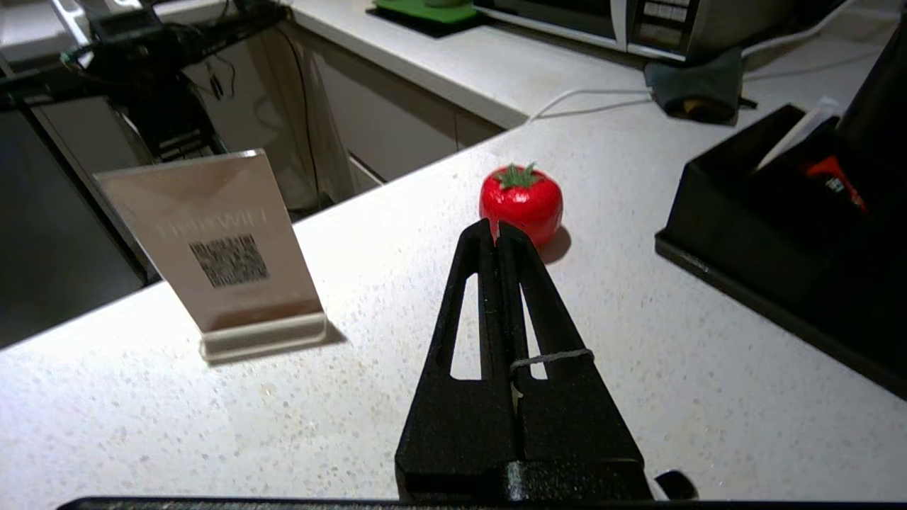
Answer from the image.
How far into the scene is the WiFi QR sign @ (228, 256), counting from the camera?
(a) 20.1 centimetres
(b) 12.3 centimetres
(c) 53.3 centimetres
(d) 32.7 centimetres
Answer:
d
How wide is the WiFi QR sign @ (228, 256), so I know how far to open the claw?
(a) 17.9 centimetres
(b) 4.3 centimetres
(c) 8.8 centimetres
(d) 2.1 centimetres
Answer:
b
